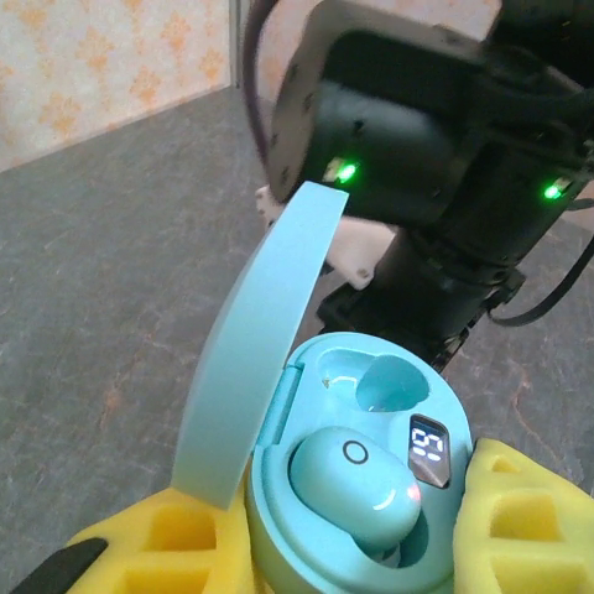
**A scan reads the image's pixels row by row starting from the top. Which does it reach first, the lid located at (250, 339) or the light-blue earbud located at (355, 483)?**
the lid

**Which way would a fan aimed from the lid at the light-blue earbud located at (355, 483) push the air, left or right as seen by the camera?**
right

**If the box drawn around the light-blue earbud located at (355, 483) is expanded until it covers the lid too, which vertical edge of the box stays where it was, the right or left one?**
right

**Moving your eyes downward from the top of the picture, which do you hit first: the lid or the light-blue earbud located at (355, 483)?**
the lid

